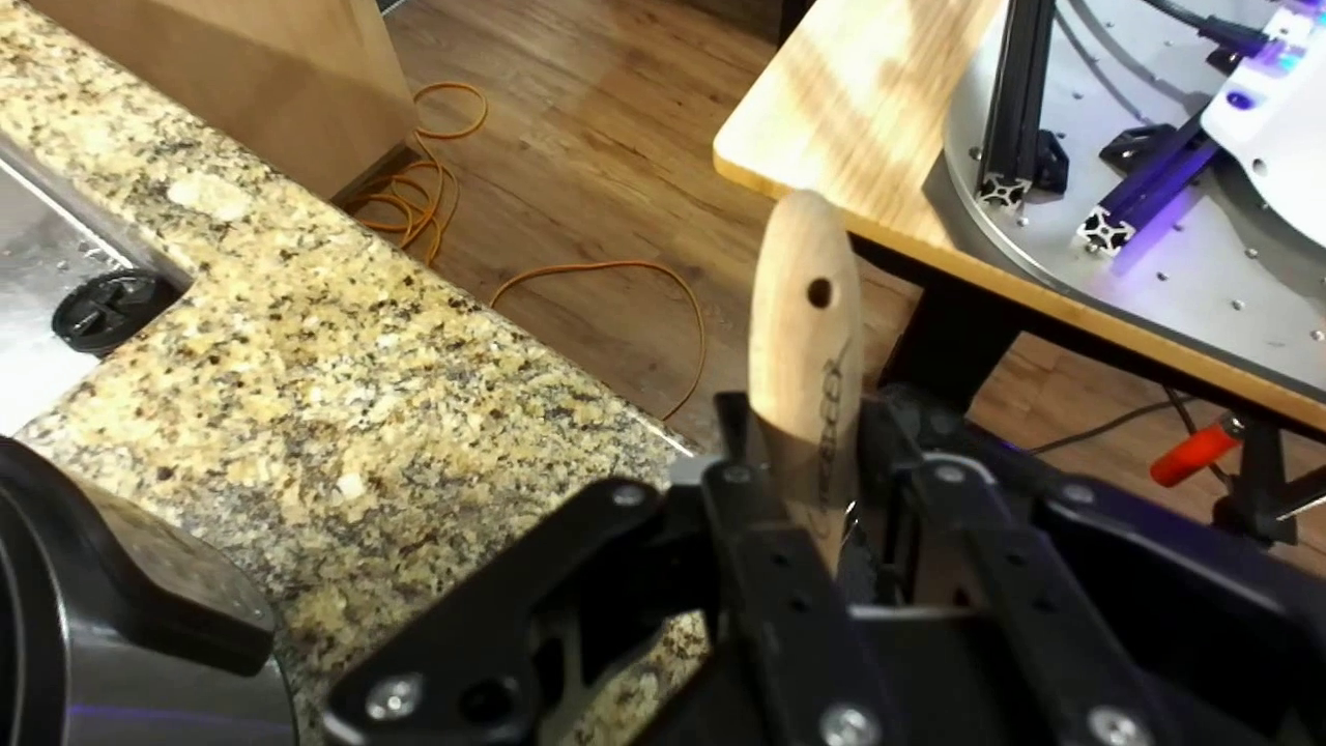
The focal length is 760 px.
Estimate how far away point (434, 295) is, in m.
0.476
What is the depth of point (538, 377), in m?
0.446
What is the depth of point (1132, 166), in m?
0.449
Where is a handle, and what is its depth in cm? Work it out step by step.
Pixel: (803, 392)
Edge pixels: (749, 381), (860, 381)
Apparent span = 860 − 749 = 111 px
Real span ≈ 2.2 cm
Distance = focal length × real span ÷ apparent span = 760 × 2.2 ÷ 111 = 15.1 cm
